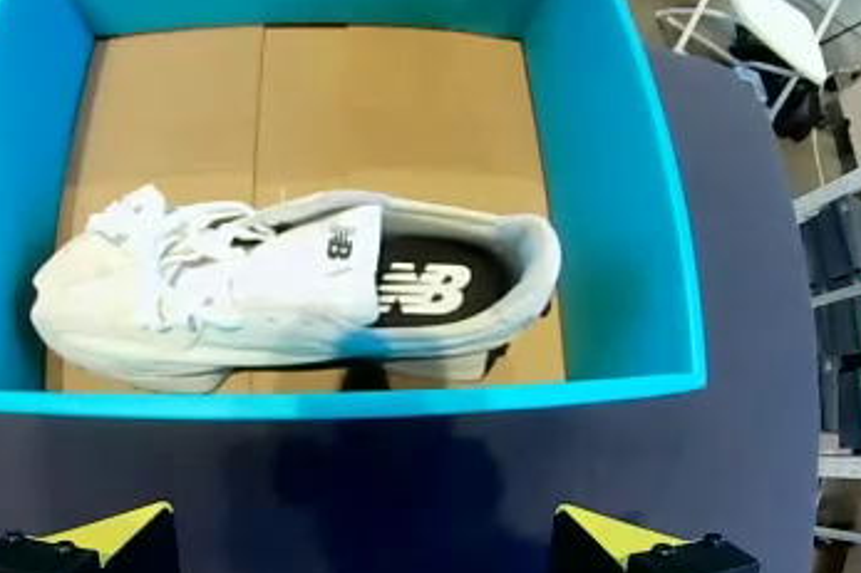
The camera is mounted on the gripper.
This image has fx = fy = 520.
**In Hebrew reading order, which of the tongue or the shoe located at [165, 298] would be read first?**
the tongue

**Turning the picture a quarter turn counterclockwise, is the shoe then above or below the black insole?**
below

